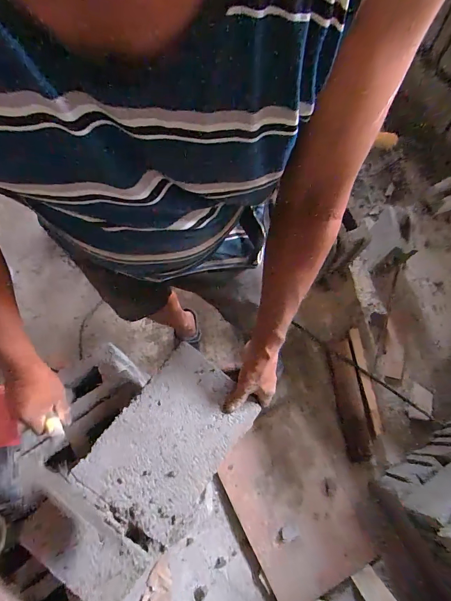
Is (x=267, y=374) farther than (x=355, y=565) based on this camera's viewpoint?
No

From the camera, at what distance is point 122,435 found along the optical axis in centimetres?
53.1

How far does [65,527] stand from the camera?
1.578ft

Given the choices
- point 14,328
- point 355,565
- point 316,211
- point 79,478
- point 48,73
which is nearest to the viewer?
point 48,73

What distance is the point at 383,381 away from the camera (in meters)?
1.20

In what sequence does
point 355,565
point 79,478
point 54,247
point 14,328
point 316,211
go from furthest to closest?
point 54,247 → point 355,565 → point 79,478 → point 14,328 → point 316,211

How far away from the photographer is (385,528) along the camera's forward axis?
0.98 m

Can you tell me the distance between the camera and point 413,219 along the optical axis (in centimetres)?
122.8

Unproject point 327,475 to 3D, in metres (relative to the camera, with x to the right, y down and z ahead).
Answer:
(0.367, 0.632, 1.086)

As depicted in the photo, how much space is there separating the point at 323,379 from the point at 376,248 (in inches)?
22.74

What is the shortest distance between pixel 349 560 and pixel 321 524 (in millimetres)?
135

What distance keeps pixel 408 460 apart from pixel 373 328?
49.8 centimetres

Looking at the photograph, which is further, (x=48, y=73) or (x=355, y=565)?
(x=355, y=565)

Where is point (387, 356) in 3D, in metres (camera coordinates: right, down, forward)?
(0.627, 0.227, 1.226)

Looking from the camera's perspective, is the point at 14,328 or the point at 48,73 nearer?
the point at 48,73

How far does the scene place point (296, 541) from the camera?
986 mm

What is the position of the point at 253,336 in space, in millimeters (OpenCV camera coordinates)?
(48, 65, 523)

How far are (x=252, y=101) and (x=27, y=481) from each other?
68.9cm

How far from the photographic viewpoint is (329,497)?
1.05 meters

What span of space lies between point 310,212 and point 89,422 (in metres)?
0.56

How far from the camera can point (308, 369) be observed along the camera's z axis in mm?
1234

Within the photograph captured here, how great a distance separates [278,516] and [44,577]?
0.74m

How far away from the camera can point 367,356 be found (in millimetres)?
1242
